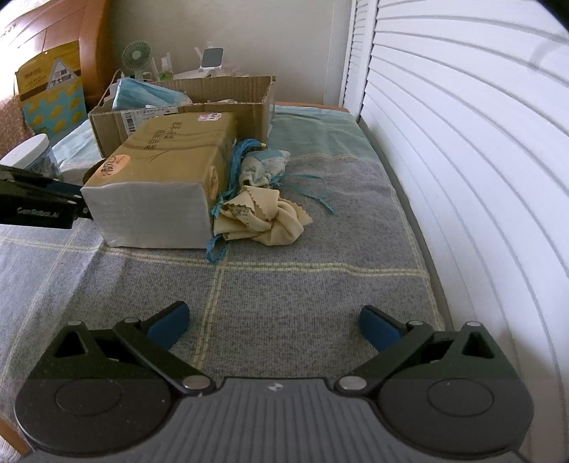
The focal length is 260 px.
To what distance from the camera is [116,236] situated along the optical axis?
177mm

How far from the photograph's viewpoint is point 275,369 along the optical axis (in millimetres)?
130

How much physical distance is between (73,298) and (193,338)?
10.3 centimetres

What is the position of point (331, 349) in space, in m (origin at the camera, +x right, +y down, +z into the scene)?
(0.031, 0.058, 0.139)

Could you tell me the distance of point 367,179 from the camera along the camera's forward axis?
0.247m

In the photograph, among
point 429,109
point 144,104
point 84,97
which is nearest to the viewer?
point 429,109

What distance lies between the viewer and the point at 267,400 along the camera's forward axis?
0.051 m

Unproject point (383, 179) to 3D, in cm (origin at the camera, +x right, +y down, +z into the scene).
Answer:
(11.5, -7.0, 25.9)

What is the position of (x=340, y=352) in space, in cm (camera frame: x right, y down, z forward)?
(3.6, 6.0, 13.7)

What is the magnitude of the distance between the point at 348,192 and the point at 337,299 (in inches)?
4.30

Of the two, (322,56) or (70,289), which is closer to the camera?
(70,289)

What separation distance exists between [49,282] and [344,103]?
0.937 metres

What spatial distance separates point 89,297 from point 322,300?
0.531 ft

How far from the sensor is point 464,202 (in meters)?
0.157

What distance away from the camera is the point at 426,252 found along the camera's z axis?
0.206 metres

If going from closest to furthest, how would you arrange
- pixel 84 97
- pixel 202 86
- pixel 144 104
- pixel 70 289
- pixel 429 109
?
pixel 70 289
pixel 429 109
pixel 144 104
pixel 202 86
pixel 84 97

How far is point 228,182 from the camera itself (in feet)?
0.735

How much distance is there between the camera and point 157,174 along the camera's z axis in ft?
0.495

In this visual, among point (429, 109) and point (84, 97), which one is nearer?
point (429, 109)

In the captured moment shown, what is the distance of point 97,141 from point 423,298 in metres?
0.387

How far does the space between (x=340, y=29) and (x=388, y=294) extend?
0.925 m

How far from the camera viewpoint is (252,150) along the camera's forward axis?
26.3cm
